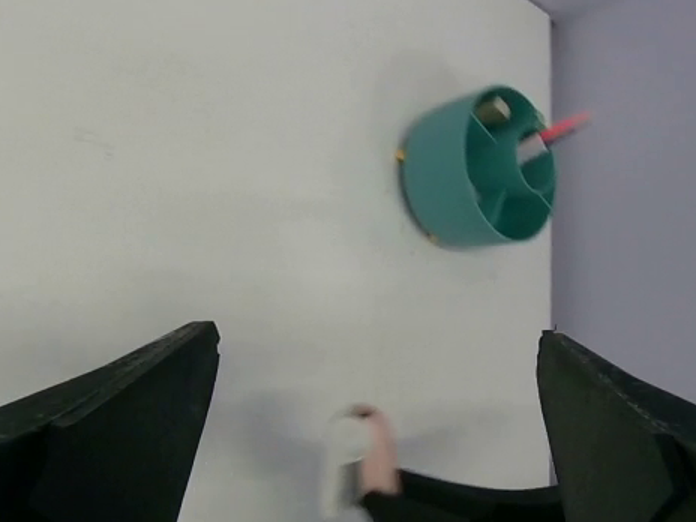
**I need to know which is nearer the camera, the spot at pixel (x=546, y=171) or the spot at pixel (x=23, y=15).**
The spot at pixel (x=23, y=15).

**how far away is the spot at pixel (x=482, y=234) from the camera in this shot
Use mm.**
534 mm.

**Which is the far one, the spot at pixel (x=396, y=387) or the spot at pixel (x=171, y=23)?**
The spot at pixel (x=396, y=387).

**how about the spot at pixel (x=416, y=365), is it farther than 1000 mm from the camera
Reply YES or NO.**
NO.

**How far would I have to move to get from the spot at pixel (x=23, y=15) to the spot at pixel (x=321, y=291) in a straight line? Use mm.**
284 mm.

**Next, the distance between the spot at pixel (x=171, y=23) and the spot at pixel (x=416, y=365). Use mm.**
364 mm.

